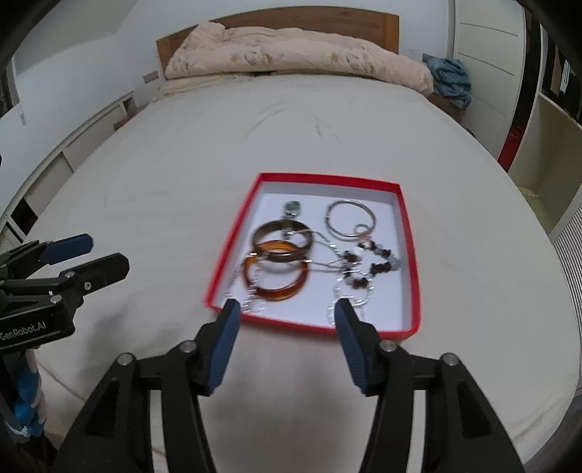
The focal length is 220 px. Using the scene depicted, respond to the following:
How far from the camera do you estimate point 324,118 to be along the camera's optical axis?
20.99 inches

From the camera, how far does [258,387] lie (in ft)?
0.590

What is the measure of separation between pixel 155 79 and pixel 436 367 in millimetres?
2323

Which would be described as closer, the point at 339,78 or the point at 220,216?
the point at 220,216

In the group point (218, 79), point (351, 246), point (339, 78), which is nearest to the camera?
point (351, 246)

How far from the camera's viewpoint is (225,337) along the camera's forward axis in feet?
0.291

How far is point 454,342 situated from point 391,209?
0.201 meters

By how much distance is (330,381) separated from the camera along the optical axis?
0.585 feet

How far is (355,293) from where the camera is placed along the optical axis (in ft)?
0.754

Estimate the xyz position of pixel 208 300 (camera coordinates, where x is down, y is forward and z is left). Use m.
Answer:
(0.056, 0.211, 0.079)

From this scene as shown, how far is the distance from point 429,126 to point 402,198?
0.493 meters

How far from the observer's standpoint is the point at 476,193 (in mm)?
321

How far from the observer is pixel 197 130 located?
564 millimetres

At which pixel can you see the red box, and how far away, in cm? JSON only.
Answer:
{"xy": [409, 255], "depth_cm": 22.0}

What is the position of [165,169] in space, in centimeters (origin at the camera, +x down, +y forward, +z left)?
(-17.2, 43.8, 28.0)

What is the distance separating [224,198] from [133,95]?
2206 millimetres

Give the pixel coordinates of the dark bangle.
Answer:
[282, 239]

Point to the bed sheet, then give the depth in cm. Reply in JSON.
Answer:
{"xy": [182, 163], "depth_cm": 44.5}

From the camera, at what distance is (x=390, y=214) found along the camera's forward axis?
289 mm

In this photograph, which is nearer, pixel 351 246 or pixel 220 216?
pixel 351 246
